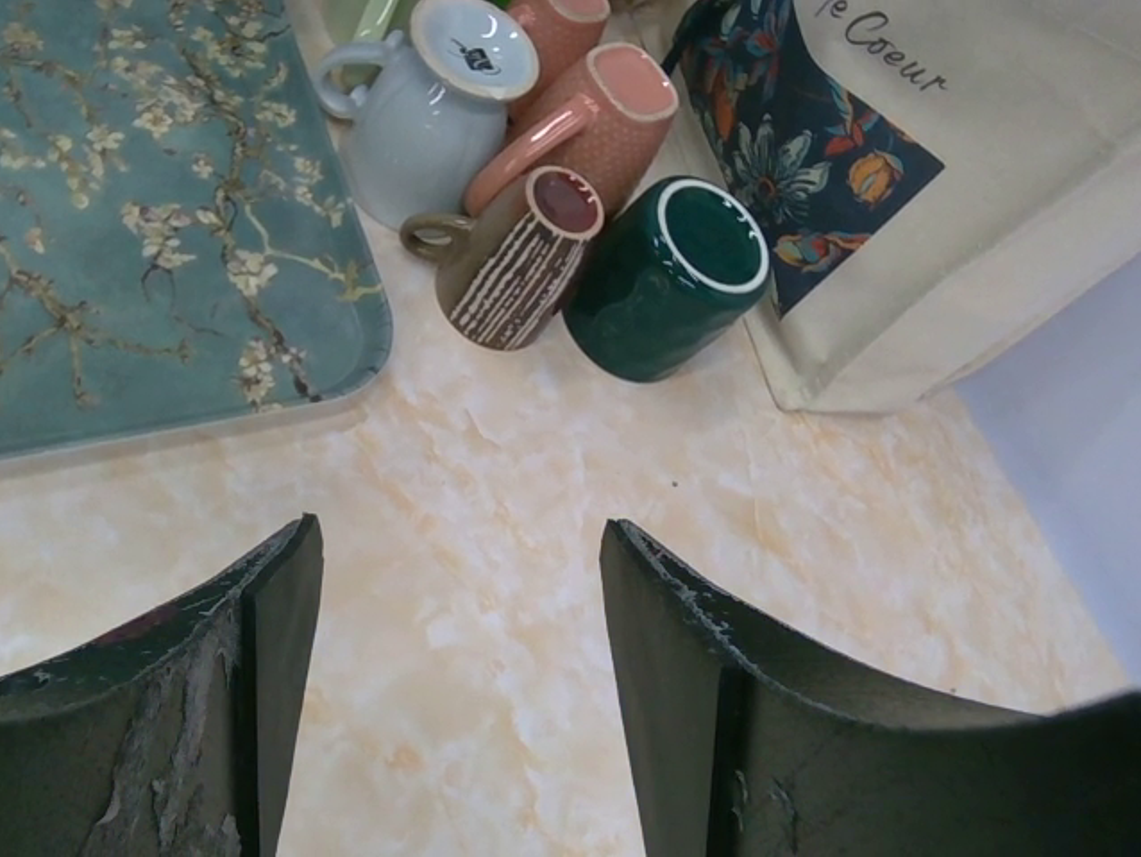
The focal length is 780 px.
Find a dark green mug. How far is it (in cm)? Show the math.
Position in the image: (675, 280)
Edges: (580, 348), (747, 210)
Size in pixels = sqrt((747 - 580)^2 + (348 - 210)^2) = 217 px
Real size ≈ 11.4 cm
Distance = focal length * real size / size in pixels = 780 * 11.4 / 217 = 41.0 cm
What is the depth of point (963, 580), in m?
0.500
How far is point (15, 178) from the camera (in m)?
0.341
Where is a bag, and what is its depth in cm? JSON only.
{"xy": [964, 145], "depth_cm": 37.4}
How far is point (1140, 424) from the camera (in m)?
0.510
